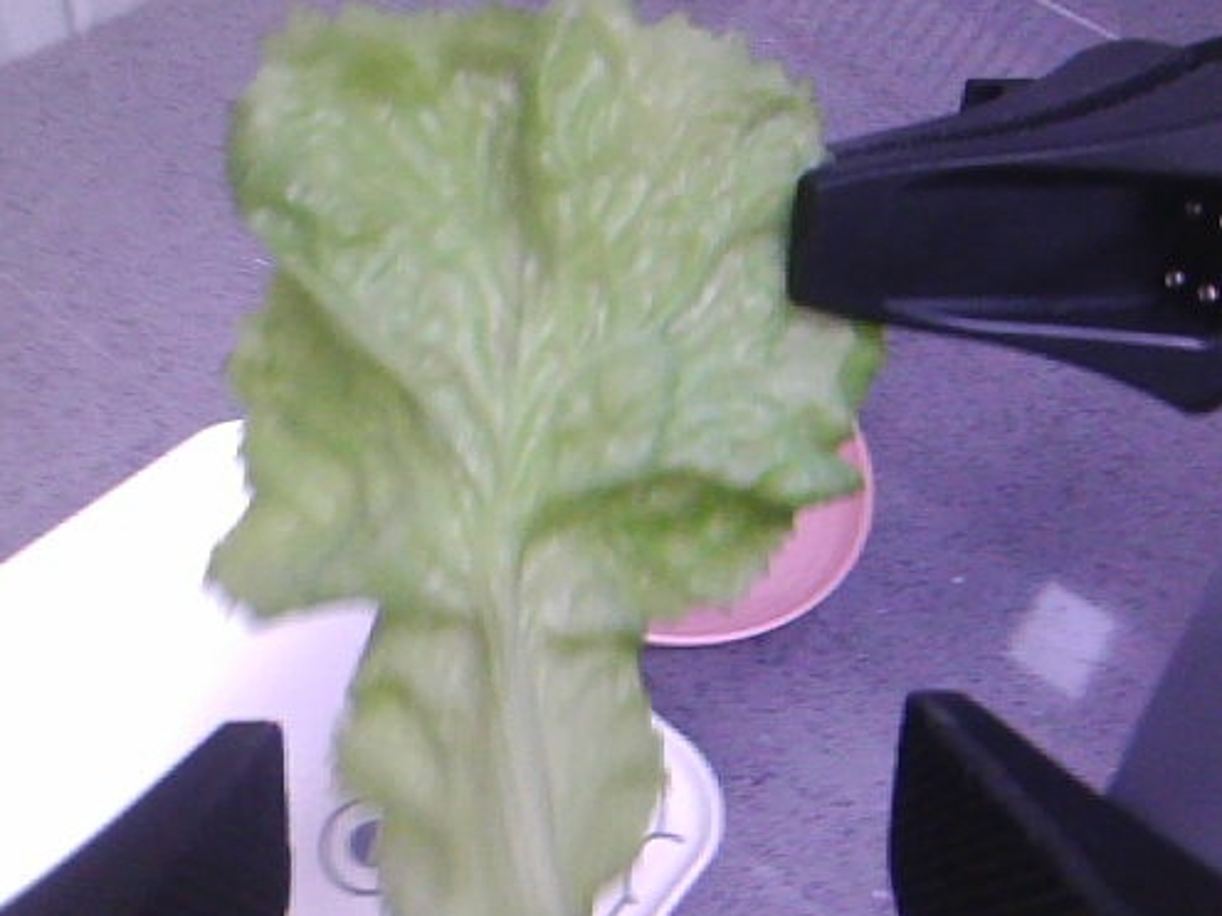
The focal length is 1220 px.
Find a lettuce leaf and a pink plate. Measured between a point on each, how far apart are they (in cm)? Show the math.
Lettuce leaf: at (549, 413), depth ≈ 19.5 cm
Pink plate: at (818, 556), depth ≈ 53.9 cm
Offset in the image plane ≈ 11.8 cm
Depth offset = 53.9 − 19.5 = 34.4 cm
Straight-line distance = √(offset in the image plane² + depth offset²) = √(11.8² + 34.4²) = 36.4 cm
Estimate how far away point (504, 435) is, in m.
0.194
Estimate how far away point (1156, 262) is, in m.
0.208
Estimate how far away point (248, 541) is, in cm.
19.9
